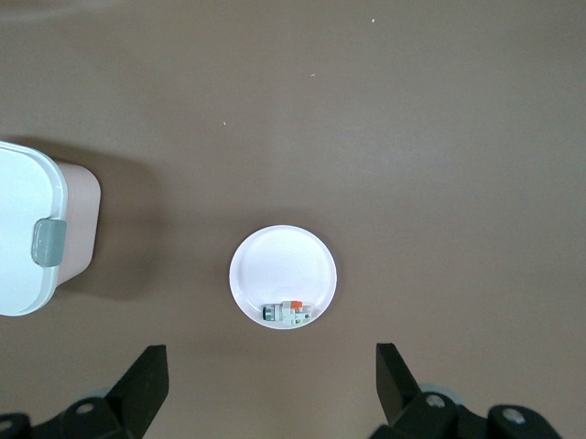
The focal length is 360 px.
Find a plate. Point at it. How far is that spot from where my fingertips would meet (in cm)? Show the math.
Where the fingertips would meet: at (271, 349), depth: about 16.4 cm
Plate: at (281, 264), depth: about 61.6 cm
Forward = object depth - fingertip depth = 61.6 - 16.4 = 45.2 cm
Right of the fingertips: about -1.3 cm
Down from the fingertips: about 1.6 cm
Total distance = sqrt(forward^2 + right^2 + down^2) = sqrt(45.2^2 + (-1.3)^2 + 1.6^2) = 45.2 cm
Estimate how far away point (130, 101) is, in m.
0.600
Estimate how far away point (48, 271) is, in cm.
48.2
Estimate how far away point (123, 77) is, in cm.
59.6
